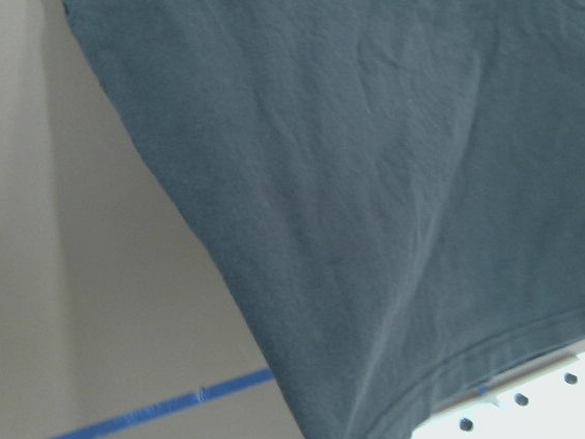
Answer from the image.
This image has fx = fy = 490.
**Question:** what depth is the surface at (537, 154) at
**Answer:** ~15.2 inches

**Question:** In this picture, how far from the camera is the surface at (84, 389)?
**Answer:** ~12.5 inches

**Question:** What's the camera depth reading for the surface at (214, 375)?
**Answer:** ~13.2 inches

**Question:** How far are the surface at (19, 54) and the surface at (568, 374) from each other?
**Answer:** ~17.5 inches

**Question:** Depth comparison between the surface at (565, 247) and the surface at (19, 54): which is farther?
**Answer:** The surface at (565, 247)

